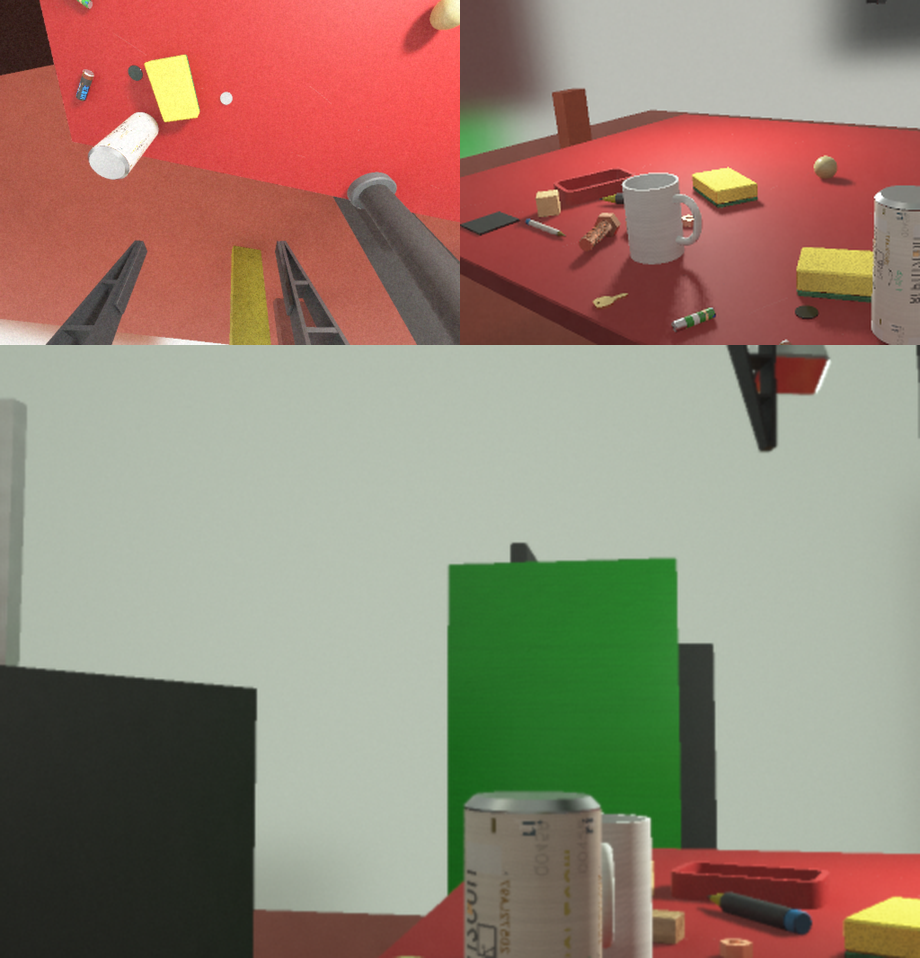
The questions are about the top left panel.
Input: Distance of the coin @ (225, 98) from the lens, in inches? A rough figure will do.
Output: The camera is 14 in from the coin @ (225, 98).
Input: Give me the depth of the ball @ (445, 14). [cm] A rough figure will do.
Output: Depth: 25 cm.
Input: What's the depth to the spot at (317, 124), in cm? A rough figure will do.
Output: About 37 cm.
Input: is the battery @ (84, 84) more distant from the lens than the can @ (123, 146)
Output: yes
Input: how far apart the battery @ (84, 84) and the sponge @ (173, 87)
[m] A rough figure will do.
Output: approx 0.15 m
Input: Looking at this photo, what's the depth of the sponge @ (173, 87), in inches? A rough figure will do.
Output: I'd say 12 in.
